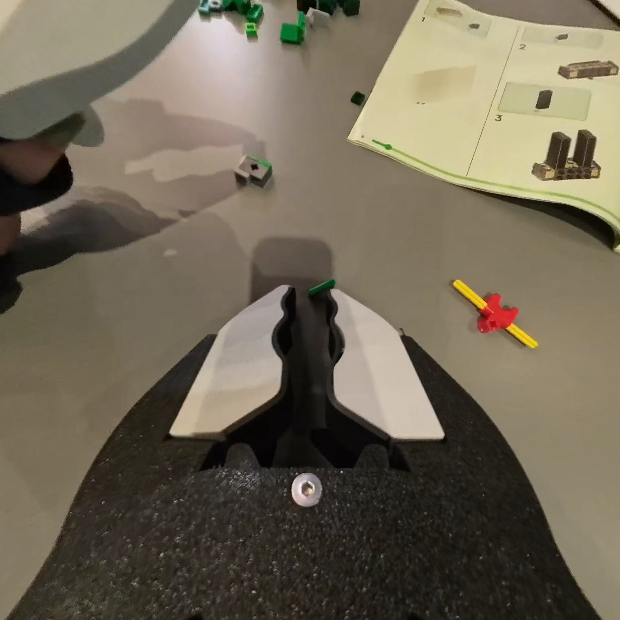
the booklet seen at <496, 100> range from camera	19.2 cm
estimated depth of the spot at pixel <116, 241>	15.1 cm
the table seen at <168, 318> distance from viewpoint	14.3 cm
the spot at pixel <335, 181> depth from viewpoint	17.1 cm
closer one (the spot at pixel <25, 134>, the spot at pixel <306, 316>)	The spot at pixel <25, 134>
